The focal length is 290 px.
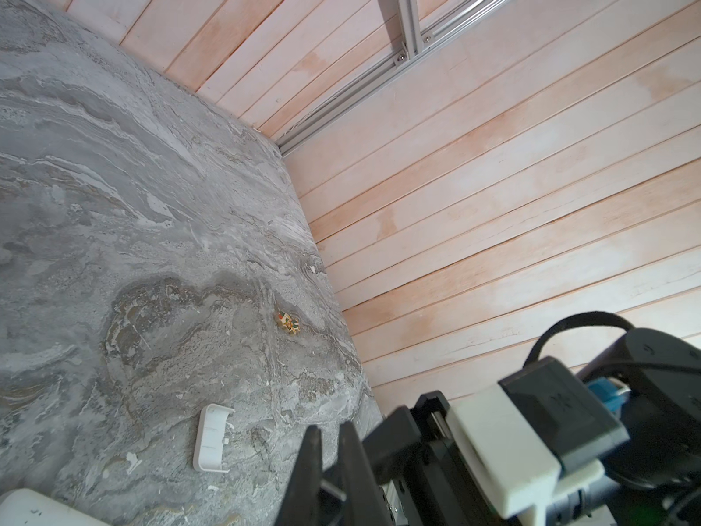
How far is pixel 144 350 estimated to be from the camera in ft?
0.836

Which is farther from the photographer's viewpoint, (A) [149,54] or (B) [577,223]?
(B) [577,223]

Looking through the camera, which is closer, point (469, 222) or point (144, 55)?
point (144, 55)

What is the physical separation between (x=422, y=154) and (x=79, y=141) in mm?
632

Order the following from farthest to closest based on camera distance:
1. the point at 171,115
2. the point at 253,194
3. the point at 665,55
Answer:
the point at 665,55 → the point at 253,194 → the point at 171,115

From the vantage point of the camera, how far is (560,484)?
0.095 m

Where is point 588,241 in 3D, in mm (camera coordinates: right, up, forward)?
(479, 39, 639)

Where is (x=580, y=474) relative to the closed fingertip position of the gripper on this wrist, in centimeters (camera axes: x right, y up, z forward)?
(8.0, -0.8, 0.4)

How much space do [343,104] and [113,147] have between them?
21.59 inches

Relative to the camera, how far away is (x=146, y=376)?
0.810ft

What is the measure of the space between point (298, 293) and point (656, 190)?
2.295ft

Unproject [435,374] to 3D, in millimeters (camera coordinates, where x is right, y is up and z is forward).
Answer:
(204, -255, 731)

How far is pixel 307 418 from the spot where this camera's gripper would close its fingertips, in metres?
0.384

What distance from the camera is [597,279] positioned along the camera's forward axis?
63.6 cm

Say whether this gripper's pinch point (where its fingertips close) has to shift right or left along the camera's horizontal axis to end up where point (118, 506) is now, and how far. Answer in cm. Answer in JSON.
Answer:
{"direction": "left", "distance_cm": 16.0}

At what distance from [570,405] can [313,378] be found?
1.416 ft

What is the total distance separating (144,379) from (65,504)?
9.2cm

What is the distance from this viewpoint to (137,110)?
35.7 centimetres

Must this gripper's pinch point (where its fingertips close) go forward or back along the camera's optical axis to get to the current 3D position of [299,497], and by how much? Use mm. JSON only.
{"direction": "back", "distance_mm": 29}

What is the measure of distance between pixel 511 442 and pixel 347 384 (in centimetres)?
52.4

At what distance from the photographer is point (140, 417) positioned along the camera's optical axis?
0.231 metres

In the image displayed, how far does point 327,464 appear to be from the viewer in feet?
1.425

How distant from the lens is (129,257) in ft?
0.902

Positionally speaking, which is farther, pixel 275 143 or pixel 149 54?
pixel 275 143

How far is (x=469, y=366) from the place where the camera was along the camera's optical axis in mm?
711

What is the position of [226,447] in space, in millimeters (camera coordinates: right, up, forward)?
(-130, -180, 293)

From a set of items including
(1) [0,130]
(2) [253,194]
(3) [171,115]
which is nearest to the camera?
(1) [0,130]
